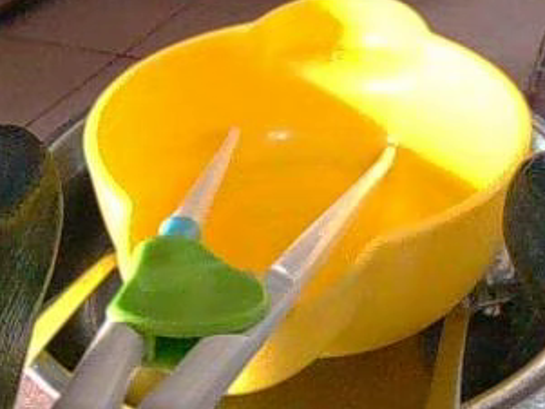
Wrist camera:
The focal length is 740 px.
Question: Say how far pixel <107, 377> is from pixel <268, 96>. Report lengths in inches.
Answer: That's roughly 5.7 inches.

Question: What's the range from the camera to pixel <243, 312> in inches?
Answer: The camera is 4.5 inches from pixel <243, 312>.

Question: In this picture, how far from the camera is pixel <107, 377> in inches?
Answer: Estimated at 4.0 inches.

Question: Which of these is closer to the viewer: pixel <96, 344> or pixel <31, 172>?
Answer: It looks like pixel <31, 172> is nearer.

Question: Are the camera and pixel <268, 96> separated by more than 7 inches?
Answer: Yes

Question: How distant is pixel <402, 62> from pixel <31, 172> in inches?
Answer: My estimate is 6.0 inches.

Question: Looking at this photo, would you say pixel <125, 8> is nearer to the camera than pixel <402, 62>?
Answer: No

